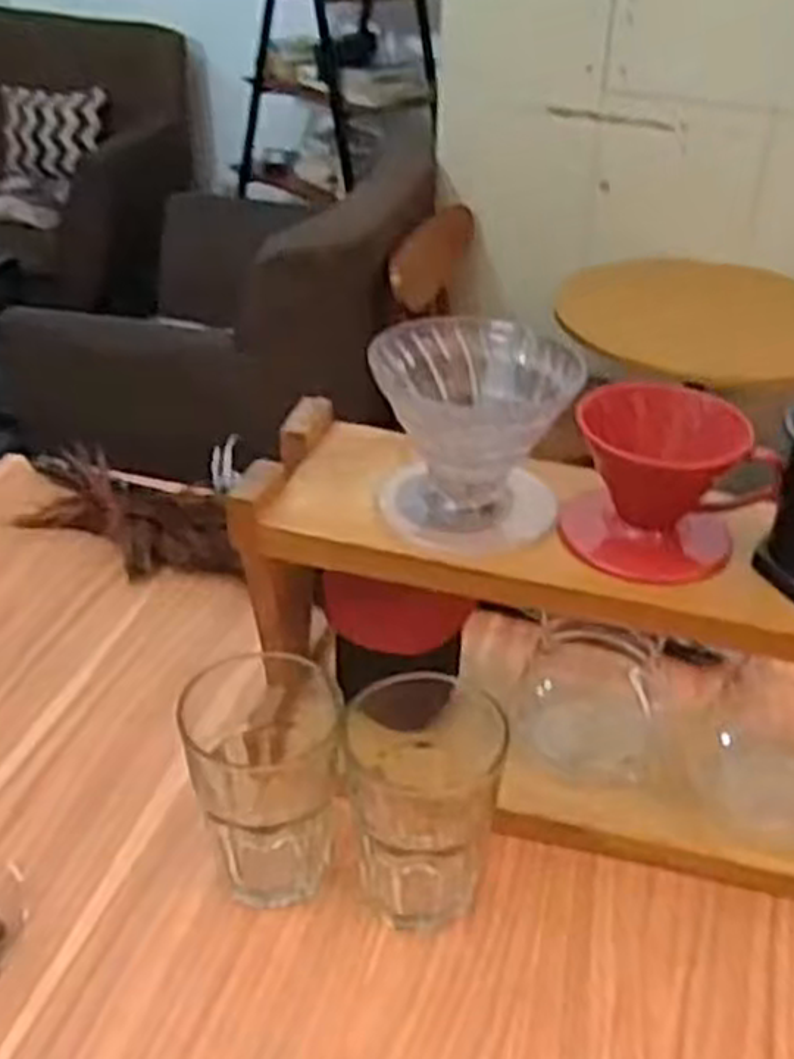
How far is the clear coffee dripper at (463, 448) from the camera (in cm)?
61.8
